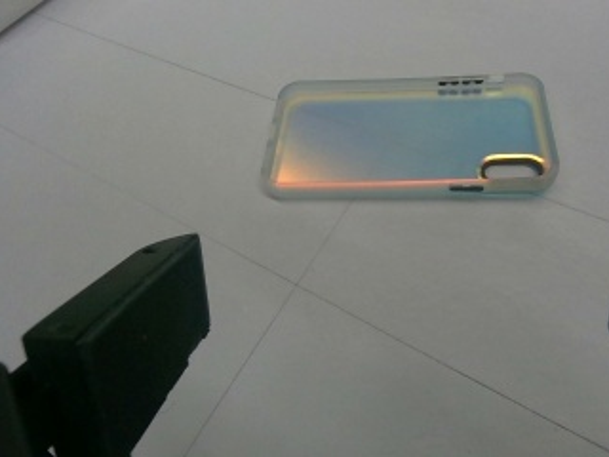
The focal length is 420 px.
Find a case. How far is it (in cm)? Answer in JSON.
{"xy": [408, 138], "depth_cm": 22.7}
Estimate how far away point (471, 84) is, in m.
0.241
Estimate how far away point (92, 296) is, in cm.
6.6
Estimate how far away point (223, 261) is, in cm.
20.5
